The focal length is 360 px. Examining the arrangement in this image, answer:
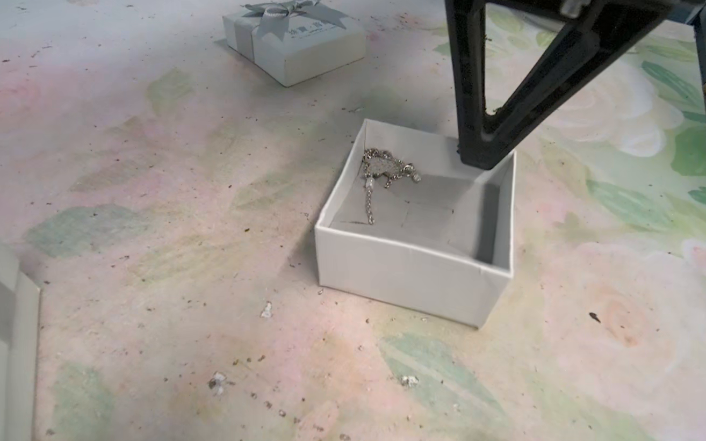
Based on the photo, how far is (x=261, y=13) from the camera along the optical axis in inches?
10.78

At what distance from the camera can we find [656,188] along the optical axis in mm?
203

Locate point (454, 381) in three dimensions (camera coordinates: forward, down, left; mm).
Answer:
(124, 56, -37)

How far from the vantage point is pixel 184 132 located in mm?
218

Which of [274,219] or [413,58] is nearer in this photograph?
[274,219]

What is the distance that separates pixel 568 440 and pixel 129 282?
0.572 ft

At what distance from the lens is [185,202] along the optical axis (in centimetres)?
18.0

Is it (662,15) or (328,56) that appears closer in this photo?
(662,15)

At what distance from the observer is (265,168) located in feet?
0.653

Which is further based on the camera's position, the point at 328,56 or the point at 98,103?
the point at 328,56

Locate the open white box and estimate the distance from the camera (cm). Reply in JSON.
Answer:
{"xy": [406, 267], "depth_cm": 13.1}

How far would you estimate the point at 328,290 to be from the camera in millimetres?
149

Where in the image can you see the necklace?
[382,166]

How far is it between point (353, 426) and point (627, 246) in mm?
158

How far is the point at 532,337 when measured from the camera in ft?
0.448

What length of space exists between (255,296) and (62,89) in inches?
7.65

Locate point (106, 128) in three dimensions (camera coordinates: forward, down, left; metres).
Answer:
(0.218, -0.046, 0.135)

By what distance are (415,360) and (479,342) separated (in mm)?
27

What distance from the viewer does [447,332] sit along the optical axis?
13.7 centimetres
